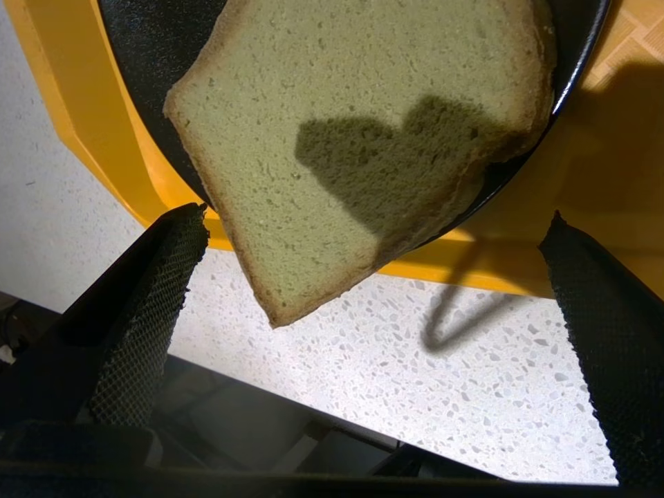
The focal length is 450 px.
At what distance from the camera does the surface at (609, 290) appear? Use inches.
The camera is 3.7 in from the surface at (609, 290).
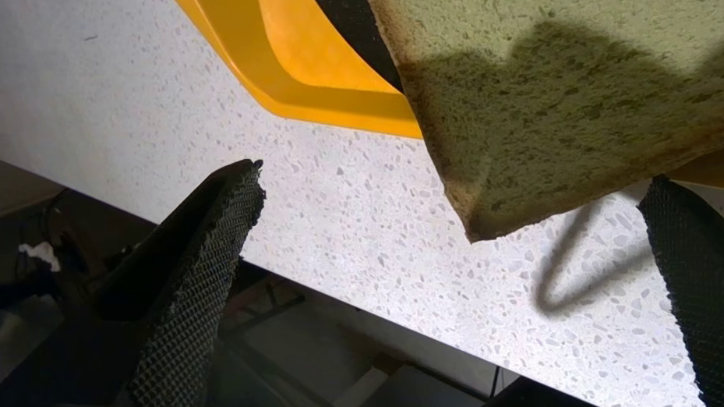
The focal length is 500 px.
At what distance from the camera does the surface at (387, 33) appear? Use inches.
The camera is 5.5 in from the surface at (387, 33).
